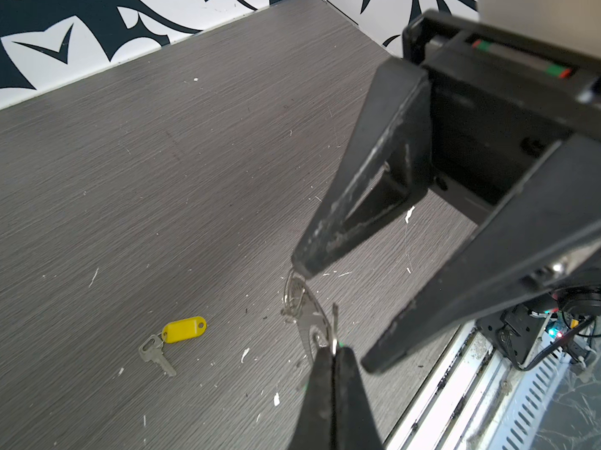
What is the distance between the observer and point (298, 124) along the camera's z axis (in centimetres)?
51.7

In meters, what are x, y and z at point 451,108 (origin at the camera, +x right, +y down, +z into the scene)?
(0.055, -0.040, 0.095)

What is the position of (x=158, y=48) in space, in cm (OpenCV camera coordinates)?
(-29.4, -34.8, 60.8)

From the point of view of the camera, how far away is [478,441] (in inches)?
12.97

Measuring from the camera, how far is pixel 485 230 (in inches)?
2.76

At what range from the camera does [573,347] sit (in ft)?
1.204

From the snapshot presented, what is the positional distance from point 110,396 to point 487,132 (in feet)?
1.395

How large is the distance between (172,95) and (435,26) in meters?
0.538

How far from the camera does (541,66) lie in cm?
7.4

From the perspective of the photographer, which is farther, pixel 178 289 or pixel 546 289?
pixel 178 289

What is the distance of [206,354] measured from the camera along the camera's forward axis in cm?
36.6

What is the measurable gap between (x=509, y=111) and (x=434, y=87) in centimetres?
2.8

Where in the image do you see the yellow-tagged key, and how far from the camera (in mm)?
[183,330], 371 mm

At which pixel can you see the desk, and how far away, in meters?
(126, 150), 0.479 meters

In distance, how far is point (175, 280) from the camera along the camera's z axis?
0.400m

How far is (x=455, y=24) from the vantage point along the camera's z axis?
94 millimetres

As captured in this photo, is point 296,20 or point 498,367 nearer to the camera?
point 498,367

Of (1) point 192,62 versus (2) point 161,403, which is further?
(1) point 192,62

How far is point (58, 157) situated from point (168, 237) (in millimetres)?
221
